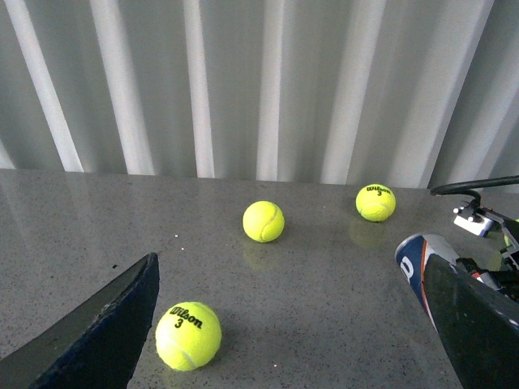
Euclidean distance to the can at x=413, y=253 from fingertips ... 34.6 cm
